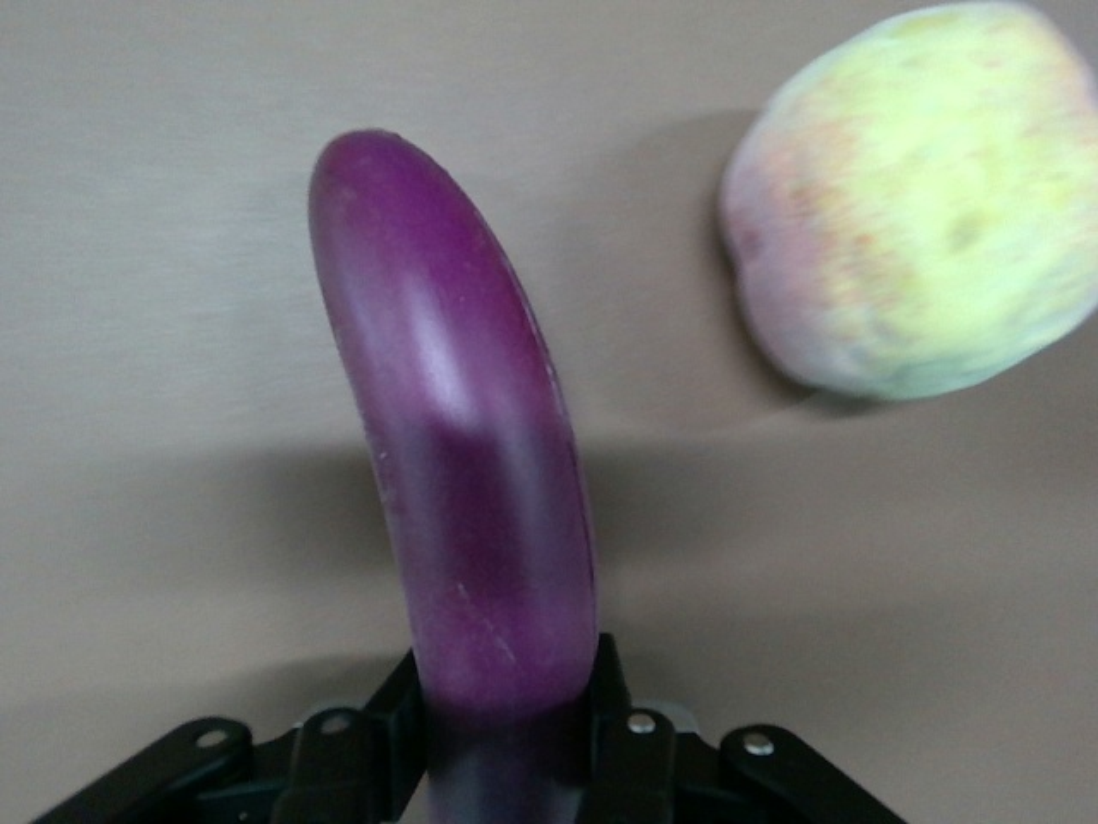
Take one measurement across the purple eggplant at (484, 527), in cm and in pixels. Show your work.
Real span ~ 11.6 cm
Edge pixels: (396, 137), (539, 770)
Apparent span = sqrt((539 - 396)**2 + (770 - 137)**2) = 649 px
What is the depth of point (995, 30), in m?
0.119
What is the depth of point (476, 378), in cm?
10.7
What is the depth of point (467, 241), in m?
0.111
